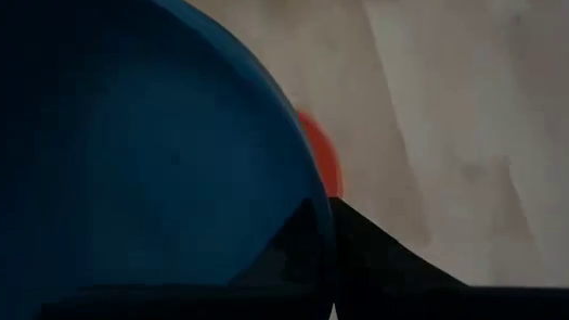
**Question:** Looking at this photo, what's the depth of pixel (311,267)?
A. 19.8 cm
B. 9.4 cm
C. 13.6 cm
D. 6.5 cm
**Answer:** D.

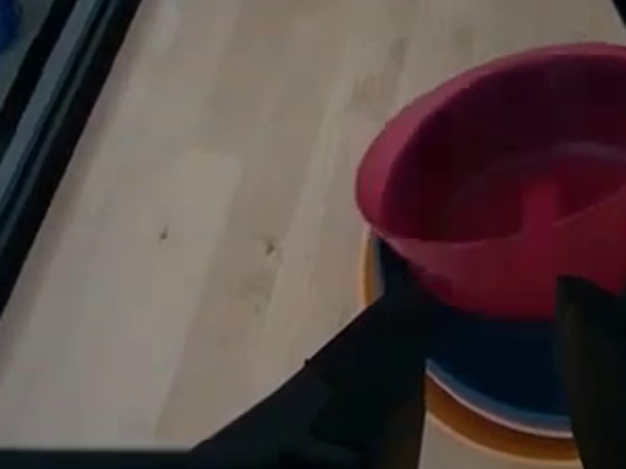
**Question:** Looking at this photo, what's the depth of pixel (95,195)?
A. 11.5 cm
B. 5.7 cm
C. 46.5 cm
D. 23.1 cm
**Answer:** C.

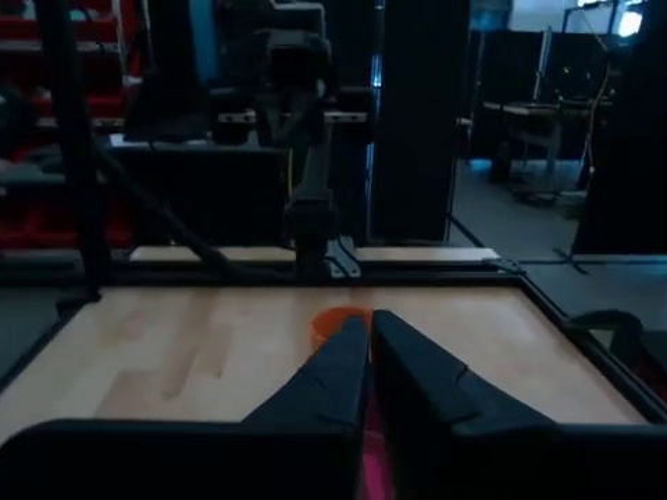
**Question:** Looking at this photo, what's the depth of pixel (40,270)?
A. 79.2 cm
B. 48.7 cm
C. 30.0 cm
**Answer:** A.

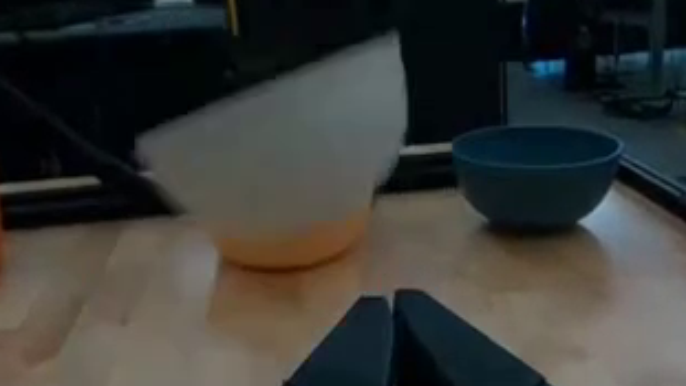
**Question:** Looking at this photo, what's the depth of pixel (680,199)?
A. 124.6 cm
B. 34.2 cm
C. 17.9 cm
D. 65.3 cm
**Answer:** D.

